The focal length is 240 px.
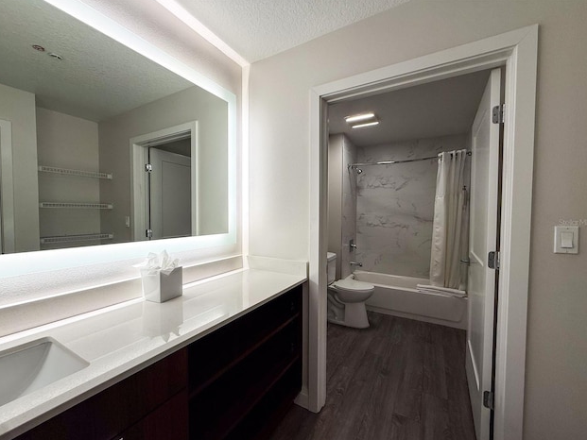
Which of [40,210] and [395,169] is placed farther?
[395,169]

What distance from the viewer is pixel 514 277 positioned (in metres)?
1.07

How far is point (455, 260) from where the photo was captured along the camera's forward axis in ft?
9.25

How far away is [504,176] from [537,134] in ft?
0.63

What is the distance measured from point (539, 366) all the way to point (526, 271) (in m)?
0.42

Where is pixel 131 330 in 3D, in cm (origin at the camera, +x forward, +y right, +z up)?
(87, -59, -40)

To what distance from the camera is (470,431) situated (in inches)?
56.3

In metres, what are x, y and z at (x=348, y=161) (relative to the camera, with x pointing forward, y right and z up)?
(3.46, 0.78, 0.83)

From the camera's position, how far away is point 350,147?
3.52 metres

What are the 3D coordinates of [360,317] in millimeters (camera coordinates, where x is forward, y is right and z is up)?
(2689, 749, -1094)

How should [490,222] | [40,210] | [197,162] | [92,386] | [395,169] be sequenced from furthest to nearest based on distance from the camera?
1. [395,169]
2. [197,162]
3. [490,222]
4. [40,210]
5. [92,386]

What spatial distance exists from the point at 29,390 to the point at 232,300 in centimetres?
68

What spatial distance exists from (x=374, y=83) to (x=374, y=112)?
4.18 feet

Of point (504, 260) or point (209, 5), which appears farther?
point (209, 5)

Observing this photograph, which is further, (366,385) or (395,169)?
(395,169)

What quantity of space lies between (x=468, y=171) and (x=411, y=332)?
201 cm

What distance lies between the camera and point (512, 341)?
1.08 meters

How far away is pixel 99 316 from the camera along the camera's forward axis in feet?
3.26

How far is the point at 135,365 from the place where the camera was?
670mm

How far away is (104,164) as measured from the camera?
1174 mm

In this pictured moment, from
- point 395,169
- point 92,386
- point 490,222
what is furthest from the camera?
point 395,169

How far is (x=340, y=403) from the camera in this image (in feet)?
5.37

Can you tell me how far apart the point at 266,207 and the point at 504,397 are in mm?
1629
